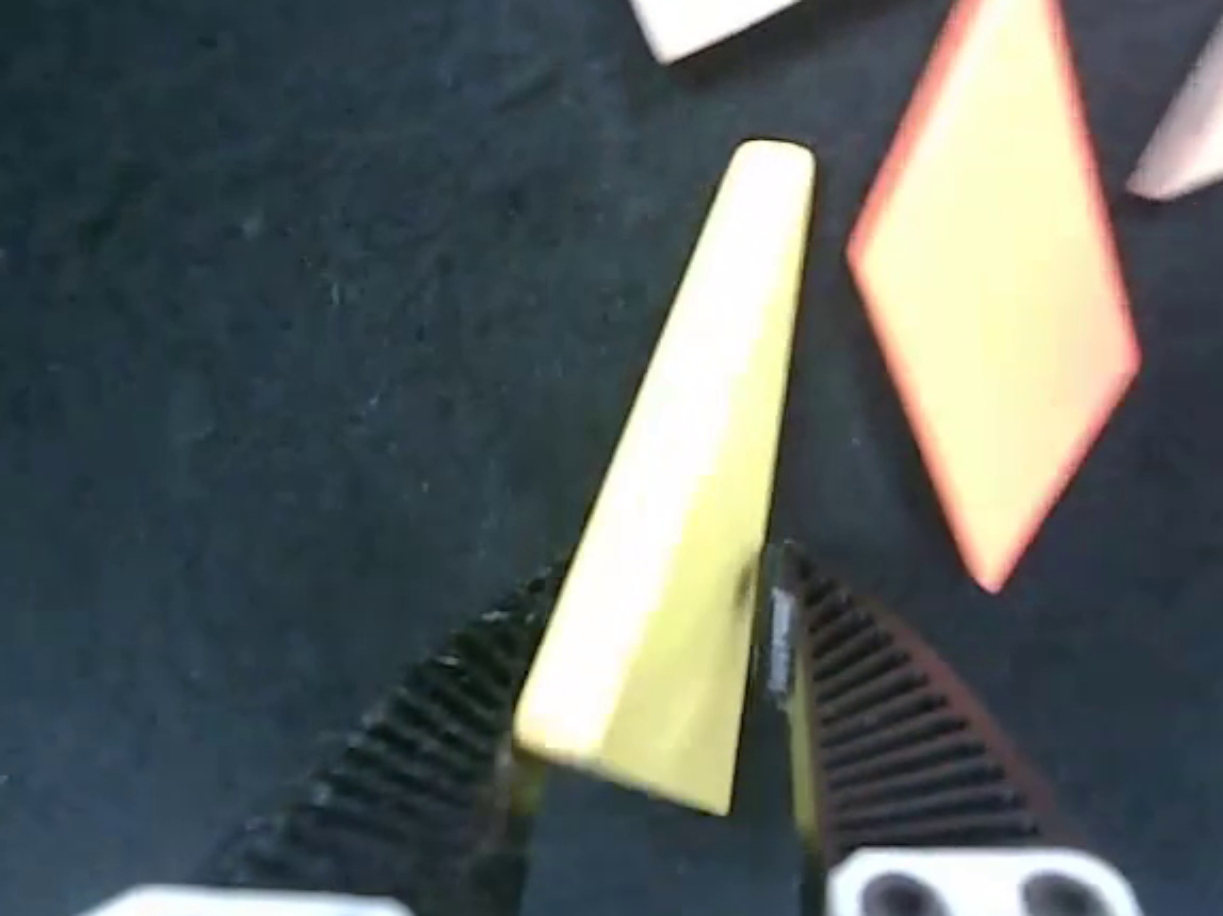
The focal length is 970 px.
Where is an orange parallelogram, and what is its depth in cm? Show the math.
Position in the image: (983, 256)
Edges: (866, 304), (1113, 248)
Span in the image = sqrt((1113 - 866)**2 + (304 - 248)**2) = 253 px
True span ~ 3.1 cm
Distance from the camera = focal length * true span / span in the image = 970 * 3.1 / 253 = 11.9 cm
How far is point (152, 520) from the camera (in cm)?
12.2
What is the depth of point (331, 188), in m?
0.107
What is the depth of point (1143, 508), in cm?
12.9
